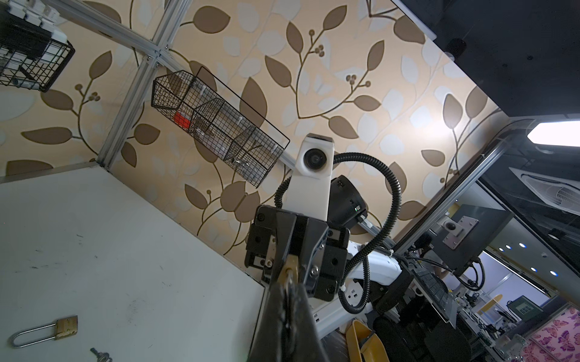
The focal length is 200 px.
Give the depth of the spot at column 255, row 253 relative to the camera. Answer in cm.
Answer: 21.7 centimetres.
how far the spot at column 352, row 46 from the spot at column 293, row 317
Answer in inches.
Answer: Looks like 28.4 inches.
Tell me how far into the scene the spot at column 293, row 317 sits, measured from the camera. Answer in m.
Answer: Looks like 0.072 metres.
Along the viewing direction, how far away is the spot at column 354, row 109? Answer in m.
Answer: About 0.655 metres.
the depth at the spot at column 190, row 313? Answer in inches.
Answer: 20.2 inches, roughly.
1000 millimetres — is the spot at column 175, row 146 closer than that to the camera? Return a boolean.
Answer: true
